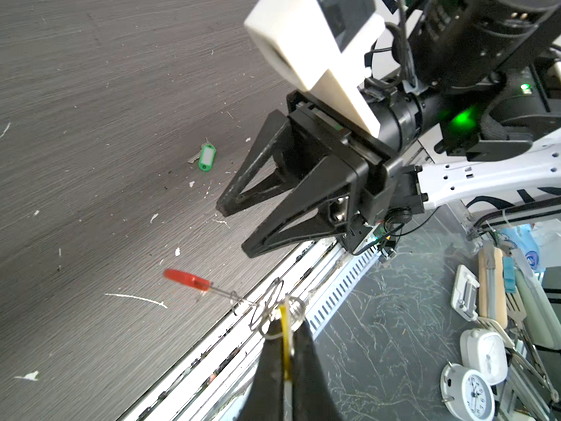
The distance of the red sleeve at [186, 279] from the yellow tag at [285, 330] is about 31.1 cm.
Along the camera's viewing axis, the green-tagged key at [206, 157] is 41.4 cm out.
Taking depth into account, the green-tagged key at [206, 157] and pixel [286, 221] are 30.9 cm apart.
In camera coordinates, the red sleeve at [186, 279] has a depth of 35.8 cm.
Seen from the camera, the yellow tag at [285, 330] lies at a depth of 8.6 cm.
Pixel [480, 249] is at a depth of 61.5 cm.
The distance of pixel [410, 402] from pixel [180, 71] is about 71.9 cm.
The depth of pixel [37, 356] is 28.5 cm.
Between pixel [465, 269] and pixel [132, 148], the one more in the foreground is pixel [132, 148].
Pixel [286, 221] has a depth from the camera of 15.2 cm.
